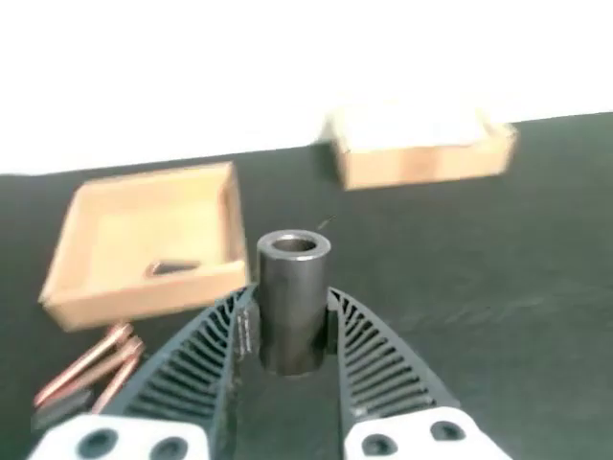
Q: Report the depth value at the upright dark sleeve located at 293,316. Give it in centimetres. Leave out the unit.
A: 11.8
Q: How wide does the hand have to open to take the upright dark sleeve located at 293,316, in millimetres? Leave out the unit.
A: 20
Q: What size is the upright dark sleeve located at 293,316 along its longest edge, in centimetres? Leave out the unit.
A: 4.2
